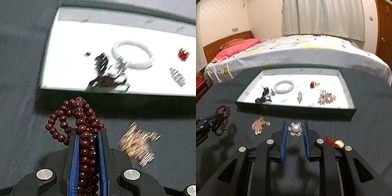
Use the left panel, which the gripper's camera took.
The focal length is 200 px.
<question>distance camera point (x=92, y=25)
(in millimeters) Just the number.</question>
<answer>353</answer>
<question>Is it the case that point (x=180, y=18) lies farther from the camera than point (x=178, y=73)? Answer yes or no.</question>
<answer>yes</answer>
<question>What is the distance between the camera and point (x=193, y=46) (millimeters)? Just the number.</question>
<answer>365</answer>
<question>Depth-wise, point (x=185, y=31) or point (x=51, y=147): which comes first?</question>
<answer>point (x=51, y=147)</answer>
<question>what depth is point (x=94, y=41) at
(in millimeters) Just the number.</question>
<answer>320</answer>
<question>Compute the norm of the vector from point (x=180, y=18) to point (x=193, y=46). (in millimeters) Just the number.</question>
<answer>185</answer>
